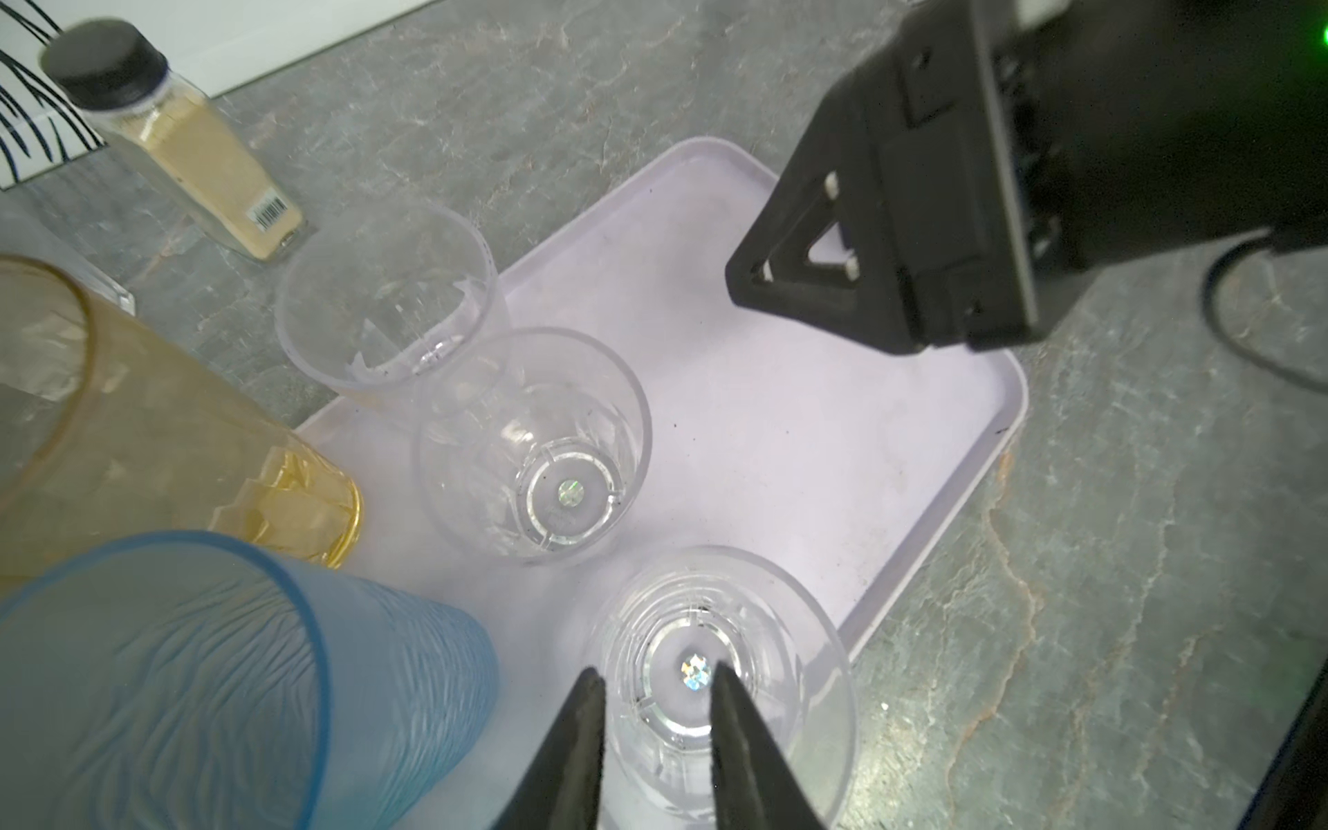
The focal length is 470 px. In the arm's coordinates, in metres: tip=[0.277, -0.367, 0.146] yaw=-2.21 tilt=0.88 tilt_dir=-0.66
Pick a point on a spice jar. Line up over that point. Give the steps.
Spice jar: at (145, 108)
Going straight down, the gripper lands at: (647, 662)
Gap right in the image ~ -0.240 m
Gap up in the image ~ 0.226 m
Image right, in the arm's axes = (cos(yaw), sin(yaw)) = (cos(-2.21), sin(-2.21)) = (-0.597, -0.803)
Image up, in the arm's axes = (-sin(yaw), cos(yaw)) = (0.803, -0.597)
Move = gap right * image right + gap up * image up = -0.240 * (-0.597, -0.803) + 0.226 * (0.803, -0.597) = (0.325, 0.058) m
Target = tip + move = (0.277, -0.367) + (0.325, 0.058) = (0.602, -0.309) m
Length of the move = sqrt(0.325**2 + 0.058**2) = 0.330 m
Lined up before the move (within 0.02 m)? 0.330 >= 0.02, so no
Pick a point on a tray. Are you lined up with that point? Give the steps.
Tray: at (827, 447)
Going straight down, the gripper lands at: (647, 662)
Gap right in the image ~ 0.099 m
Gap up in the image ~ 0.100 m
Image right, in the arm's axes = (cos(yaw), sin(yaw)) = (cos(-2.21), sin(-2.21)) = (-0.597, -0.803)
Image up, in the arm's axes = (-sin(yaw), cos(yaw)) = (0.803, -0.597)
Move = gap right * image right + gap up * image up = 0.099 * (-0.597, -0.803) + 0.100 * (0.803, -0.597) = (0.021, -0.139) m
Target = tip + move = (0.277, -0.367) + (0.021, -0.139) = (0.298, -0.506) m
Length of the move = sqrt(0.021**2 + (-0.139)**2) = 0.141 m
Lined up (within 0.02 m)? 0.141 >= 0.02, so no
